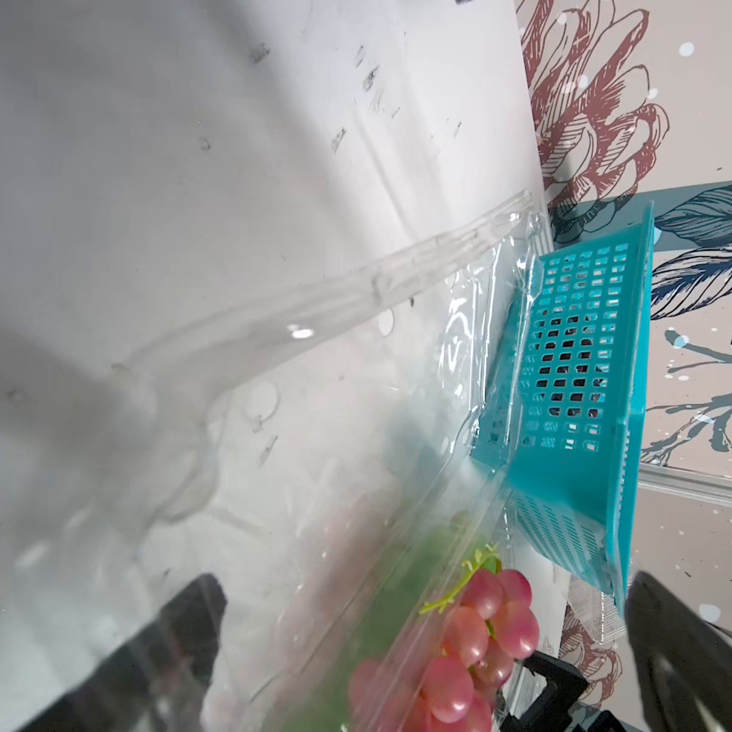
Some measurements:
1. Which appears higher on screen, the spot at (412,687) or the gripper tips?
the gripper tips
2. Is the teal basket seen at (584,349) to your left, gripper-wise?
no
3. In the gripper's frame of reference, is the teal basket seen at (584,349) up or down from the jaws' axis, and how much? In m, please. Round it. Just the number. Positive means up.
-0.04
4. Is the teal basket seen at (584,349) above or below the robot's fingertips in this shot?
above
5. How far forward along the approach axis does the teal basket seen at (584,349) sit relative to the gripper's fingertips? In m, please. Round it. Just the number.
0.20
